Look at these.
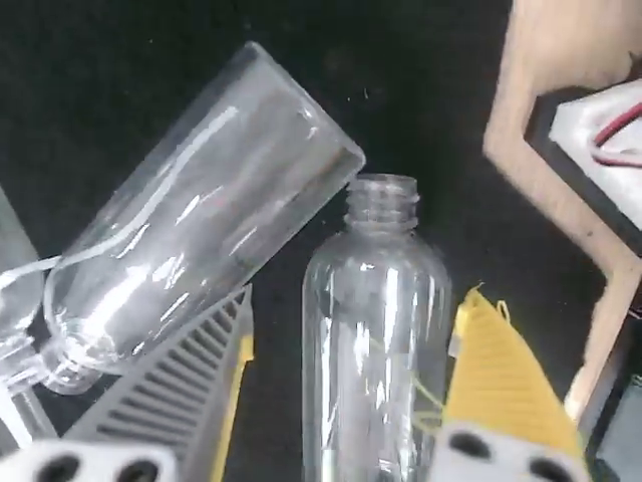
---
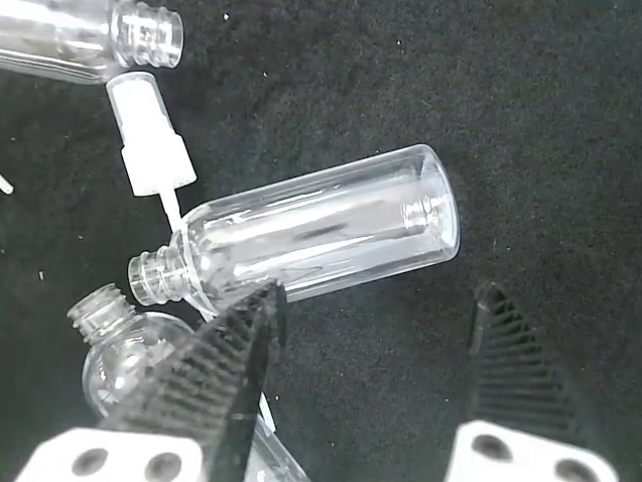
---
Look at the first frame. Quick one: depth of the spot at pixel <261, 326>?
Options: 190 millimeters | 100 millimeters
190 millimeters
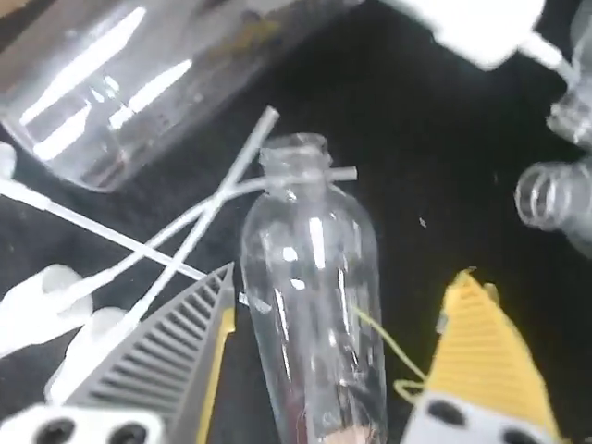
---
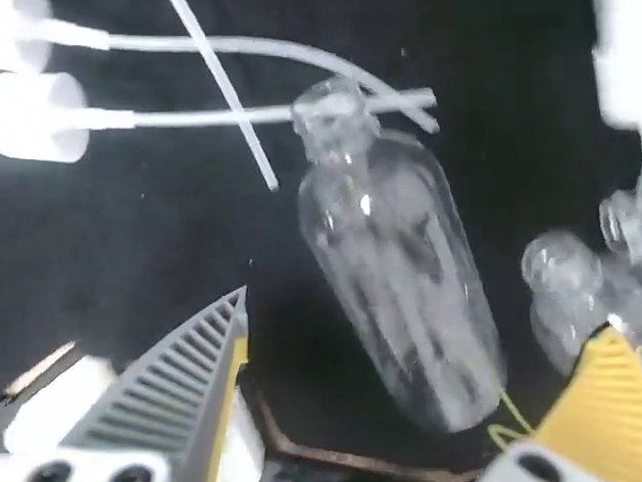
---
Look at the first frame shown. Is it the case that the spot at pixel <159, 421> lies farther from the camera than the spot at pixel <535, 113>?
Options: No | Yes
No
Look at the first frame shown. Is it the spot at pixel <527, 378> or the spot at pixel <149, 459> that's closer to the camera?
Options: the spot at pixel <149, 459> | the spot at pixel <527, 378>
the spot at pixel <149, 459>
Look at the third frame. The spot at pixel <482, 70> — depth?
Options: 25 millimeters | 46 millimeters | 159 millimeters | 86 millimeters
159 millimeters
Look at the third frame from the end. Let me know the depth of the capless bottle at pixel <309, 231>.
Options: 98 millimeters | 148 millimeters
148 millimeters
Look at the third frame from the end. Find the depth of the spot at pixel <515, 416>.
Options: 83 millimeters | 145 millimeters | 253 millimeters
83 millimeters
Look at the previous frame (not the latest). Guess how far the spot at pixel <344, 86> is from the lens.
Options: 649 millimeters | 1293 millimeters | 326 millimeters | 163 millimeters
163 millimeters
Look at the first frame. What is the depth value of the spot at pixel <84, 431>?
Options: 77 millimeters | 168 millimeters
77 millimeters
